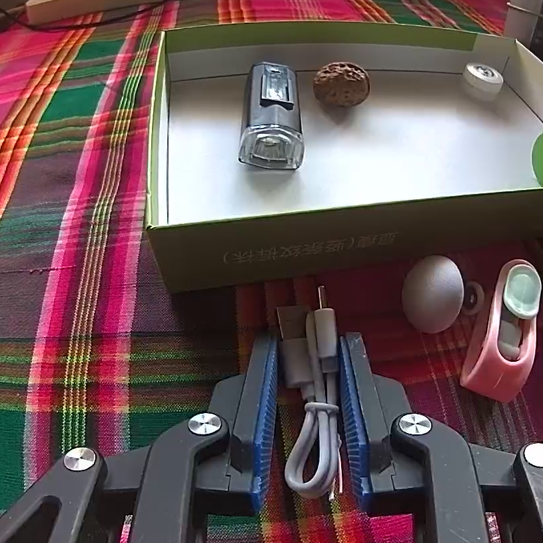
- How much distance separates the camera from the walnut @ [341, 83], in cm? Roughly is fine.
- 20 centimetres
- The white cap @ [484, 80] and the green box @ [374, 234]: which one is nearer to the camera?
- the green box
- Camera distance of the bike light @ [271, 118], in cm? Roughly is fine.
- 17 centimetres
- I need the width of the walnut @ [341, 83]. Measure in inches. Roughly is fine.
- 1 inch
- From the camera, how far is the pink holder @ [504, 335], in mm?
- 120 millimetres
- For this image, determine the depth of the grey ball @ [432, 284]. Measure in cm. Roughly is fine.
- 12 centimetres
